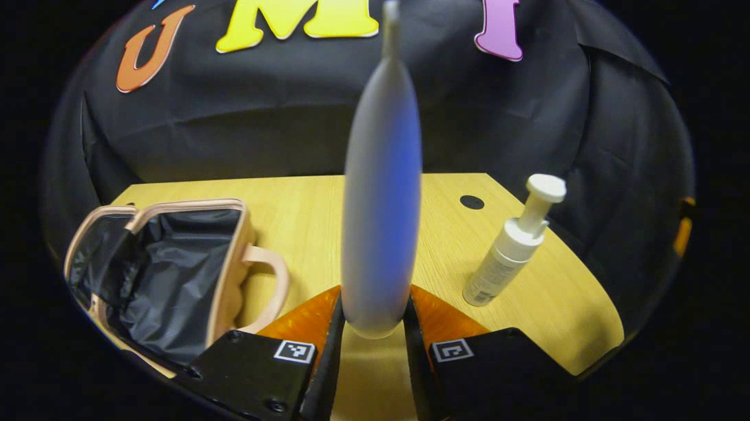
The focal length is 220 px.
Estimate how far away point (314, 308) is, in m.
0.103
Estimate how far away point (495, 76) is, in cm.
40.4
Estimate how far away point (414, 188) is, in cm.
7.4
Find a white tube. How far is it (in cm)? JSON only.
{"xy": [383, 154], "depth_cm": 6.8}
